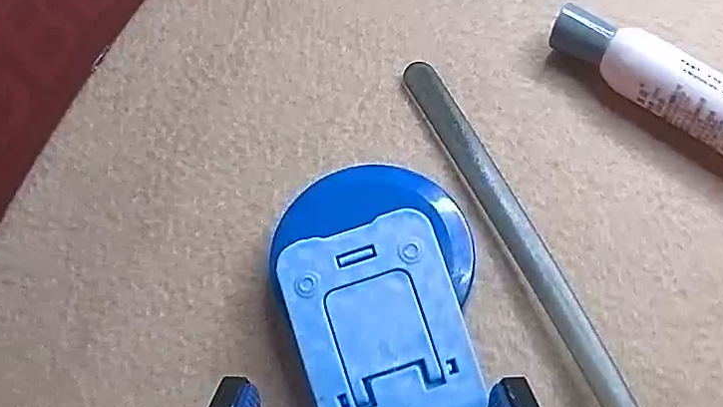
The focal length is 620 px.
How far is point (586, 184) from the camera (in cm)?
16.0
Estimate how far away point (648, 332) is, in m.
0.144
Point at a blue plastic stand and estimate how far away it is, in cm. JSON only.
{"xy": [371, 299], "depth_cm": 13.5}
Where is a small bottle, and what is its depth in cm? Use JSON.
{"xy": [648, 70], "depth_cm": 15.3}
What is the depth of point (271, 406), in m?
0.148
